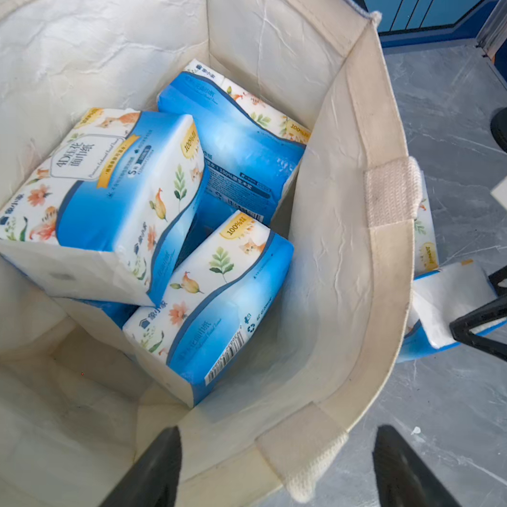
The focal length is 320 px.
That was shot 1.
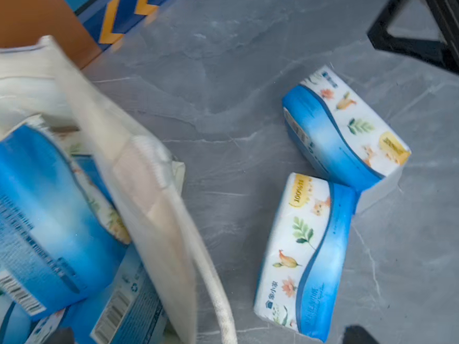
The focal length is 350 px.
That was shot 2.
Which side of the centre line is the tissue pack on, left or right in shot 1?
left

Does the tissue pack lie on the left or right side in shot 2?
right

